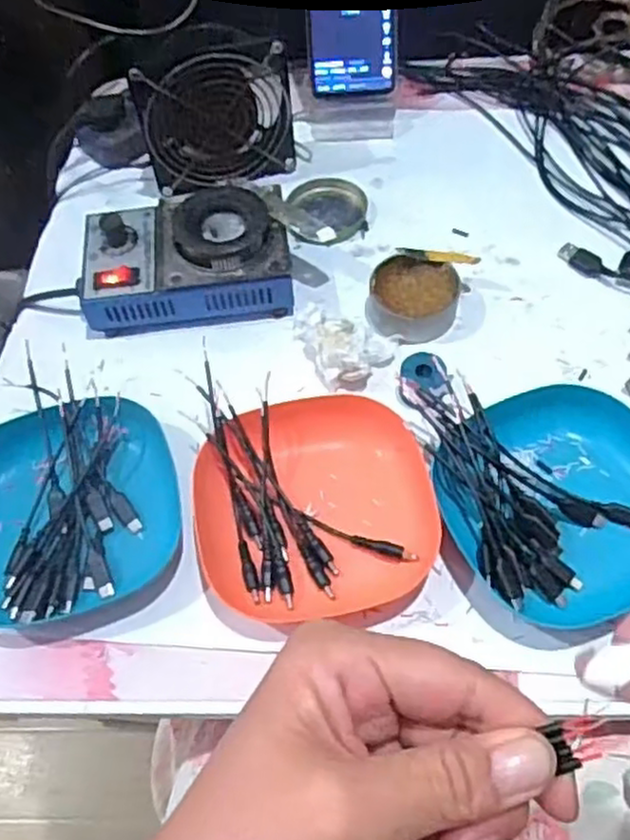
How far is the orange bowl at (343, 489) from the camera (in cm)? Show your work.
Edges: (192, 509), (438, 509)
Real span ≈ 15.1 cm
Span in pixels = 438 - 192 = 246 px
Focal length ≈ 720 px
Distance from the camera = focal length × real span / span in pixels = 720 × 15.1 / 246 = 44.2 cm
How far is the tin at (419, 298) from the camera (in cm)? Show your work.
Edges: (367, 298), (459, 298)
Real span ≈ 6.7 cm
Span in pixels = 459 - 367 = 92 px
Distance from the camera = focal length × real span / span in pixels = 720 × 6.7 / 92 = 52.4 cm
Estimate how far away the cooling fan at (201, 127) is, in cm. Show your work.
Edges: (141, 130), (291, 101)
Real span ≈ 12.2 cm
Span in pixels = √((291 - 141)² + (130 - 101)²) = 153 px
Distance from the camera = focal length × real span / span in pixels = 720 × 12.2 / 153 = 57.4 cm
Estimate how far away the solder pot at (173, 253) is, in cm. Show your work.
Edges: (79, 279), (290, 254)
Real span ≈ 15.7 cm
Span in pixels = √((290 - 79)² + (279 - 254)²) = 212 px
Distance from the camera = focal length × real span / span in pixels = 720 × 15.7 / 212 = 53.3 cm
